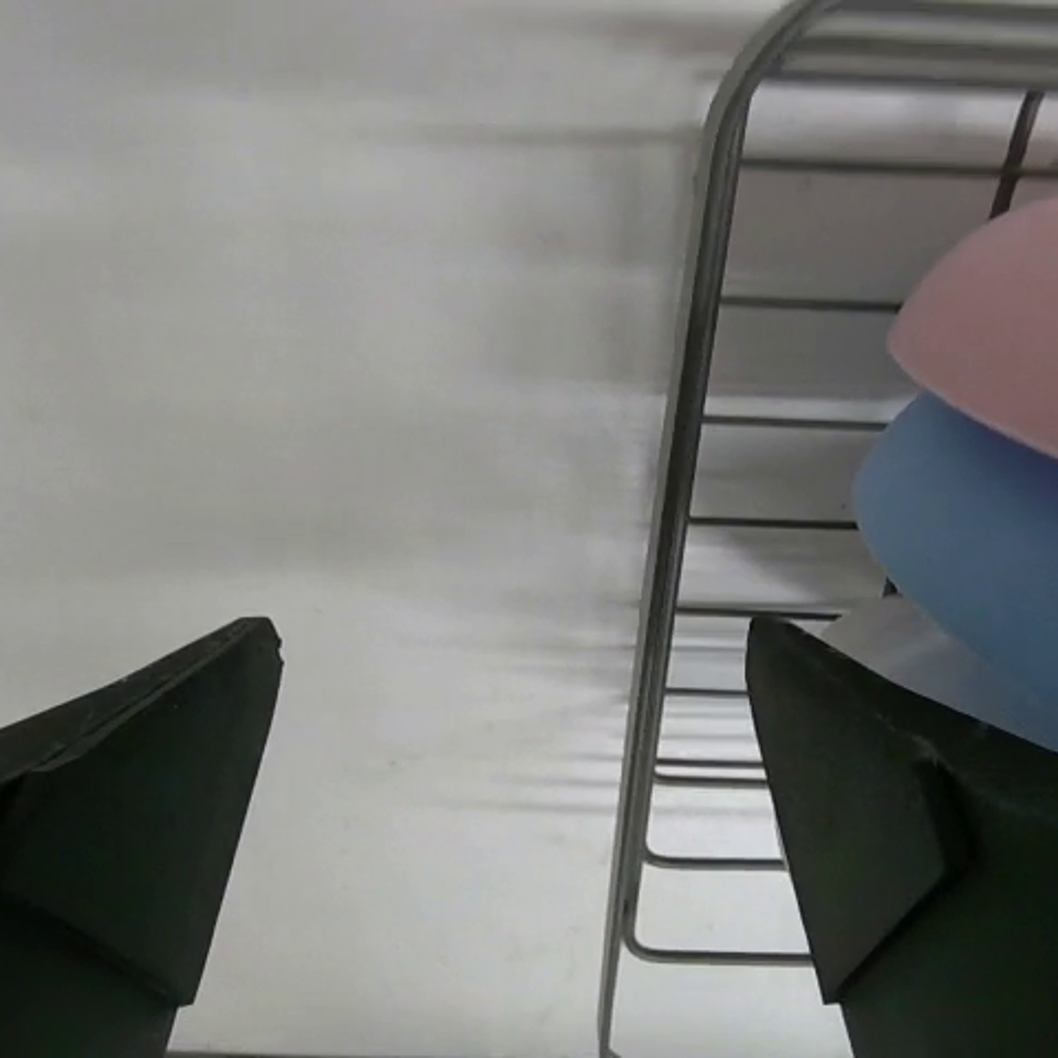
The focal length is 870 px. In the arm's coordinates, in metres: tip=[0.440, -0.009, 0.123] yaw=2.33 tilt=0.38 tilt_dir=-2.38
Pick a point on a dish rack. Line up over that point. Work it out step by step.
Dish rack: at (1021, 54)
Spot straight below the gripper: (520, 410)
Gap right in the picture ≈ 0.117 m
Gap up in the picture ≈ 0.088 m
Picture right, in the arm's axes = (cos(yaw), sin(yaw)) = (cos(2.33), sin(2.33)) = (-0.688, 0.725)
Picture up, in the arm's axes = (-sin(yaw), cos(yaw)) = (-0.725, -0.688)
Move = gap right · picture right + gap up · picture up = 0.117 · (-0.688, 0.725) + 0.088 · (-0.725, -0.688) = (-0.144, 0.024) m
New position = tip + move = (0.440, -0.009) + (-0.144, 0.024) = (0.296, 0.015) m
Length of the move = √((-0.144)² + 0.024²) = 0.146 m
Lined up already (within 0.02 m)? 0.146 ≥ 0.02, so no
